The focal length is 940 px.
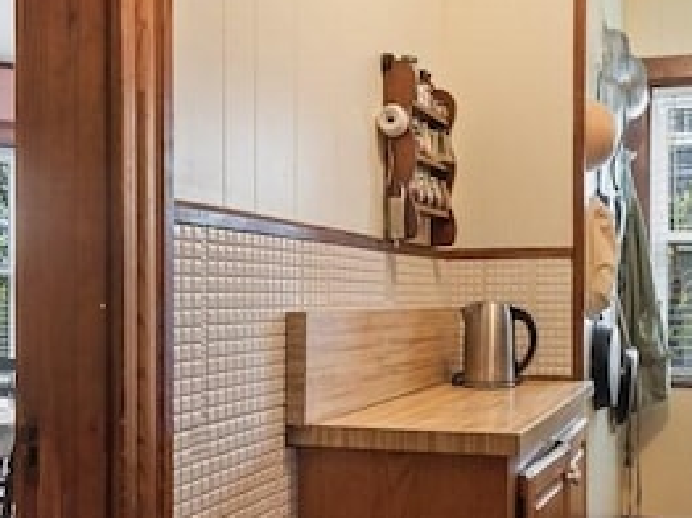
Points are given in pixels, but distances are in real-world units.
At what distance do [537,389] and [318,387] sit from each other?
0.82 meters

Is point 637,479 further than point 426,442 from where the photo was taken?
Yes

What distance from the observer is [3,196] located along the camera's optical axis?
231 inches

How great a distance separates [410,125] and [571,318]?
2.56 ft

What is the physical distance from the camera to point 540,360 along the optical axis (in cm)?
273

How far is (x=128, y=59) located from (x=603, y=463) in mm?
2386

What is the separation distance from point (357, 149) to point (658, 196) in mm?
2362

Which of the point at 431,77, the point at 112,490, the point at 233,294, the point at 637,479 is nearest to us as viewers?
the point at 112,490

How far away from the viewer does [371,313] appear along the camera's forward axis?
2.09 m

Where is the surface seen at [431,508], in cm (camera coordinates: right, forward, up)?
(16, 170, -46)

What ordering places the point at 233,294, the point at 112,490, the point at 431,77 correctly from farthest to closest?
the point at 431,77 → the point at 233,294 → the point at 112,490

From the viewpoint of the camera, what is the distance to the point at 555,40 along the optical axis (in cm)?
275

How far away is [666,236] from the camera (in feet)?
13.5

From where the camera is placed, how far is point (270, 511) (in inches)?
67.3

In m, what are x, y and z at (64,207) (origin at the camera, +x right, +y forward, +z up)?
(-0.38, 1.35, 0.07)

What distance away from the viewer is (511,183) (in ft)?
9.15

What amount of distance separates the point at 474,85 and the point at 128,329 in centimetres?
179

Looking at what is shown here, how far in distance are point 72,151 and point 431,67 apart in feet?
5.27

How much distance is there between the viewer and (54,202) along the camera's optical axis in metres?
1.36

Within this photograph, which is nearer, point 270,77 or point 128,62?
point 128,62

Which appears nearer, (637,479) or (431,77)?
(431,77)

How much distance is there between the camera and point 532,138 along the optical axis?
277 centimetres

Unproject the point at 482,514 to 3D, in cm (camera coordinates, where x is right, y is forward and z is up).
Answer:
(25, 166, -46)
